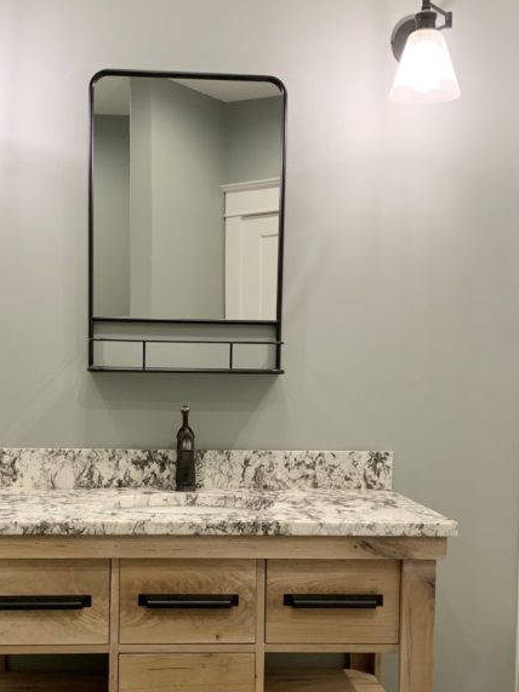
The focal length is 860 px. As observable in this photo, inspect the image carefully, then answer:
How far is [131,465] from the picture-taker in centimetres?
228

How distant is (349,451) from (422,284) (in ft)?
1.64

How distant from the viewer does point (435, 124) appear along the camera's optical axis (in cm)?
244

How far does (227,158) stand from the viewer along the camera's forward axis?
2331mm

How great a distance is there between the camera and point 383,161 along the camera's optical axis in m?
2.42

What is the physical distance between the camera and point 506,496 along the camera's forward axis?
94.8 inches

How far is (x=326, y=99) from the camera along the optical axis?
241 cm

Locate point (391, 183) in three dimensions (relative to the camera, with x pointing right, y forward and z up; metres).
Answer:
(0.35, 2.42, 0.43)

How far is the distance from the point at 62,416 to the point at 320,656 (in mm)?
972

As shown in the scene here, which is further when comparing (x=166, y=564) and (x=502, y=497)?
(x=502, y=497)

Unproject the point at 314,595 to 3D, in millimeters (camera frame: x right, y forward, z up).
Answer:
(121, 1816, -541)

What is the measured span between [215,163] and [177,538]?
41.2 inches

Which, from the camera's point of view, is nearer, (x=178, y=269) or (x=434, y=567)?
(x=434, y=567)

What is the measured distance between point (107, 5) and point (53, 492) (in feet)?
4.22

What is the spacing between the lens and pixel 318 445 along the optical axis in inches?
93.2

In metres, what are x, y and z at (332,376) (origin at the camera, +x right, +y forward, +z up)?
(0.20, 2.38, -0.09)

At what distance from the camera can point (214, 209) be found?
7.61ft

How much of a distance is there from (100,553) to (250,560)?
0.32 m

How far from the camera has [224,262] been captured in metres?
2.32

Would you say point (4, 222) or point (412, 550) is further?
point (4, 222)

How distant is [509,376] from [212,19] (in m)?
1.25
